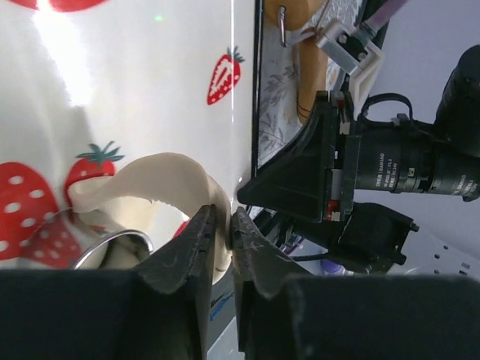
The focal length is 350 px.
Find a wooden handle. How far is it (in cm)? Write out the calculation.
Location: (313, 57)
Edges: (299, 80), (325, 80)
Size in pixels = 325 - 299 = 26 px
True size ~ 2.6 cm
Distance = focal length * true size / size in pixels = 350 * 2.6 / 26 = 35.0 cm
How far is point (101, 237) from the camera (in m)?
0.172
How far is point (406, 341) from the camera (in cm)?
3.0
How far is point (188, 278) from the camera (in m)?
0.073
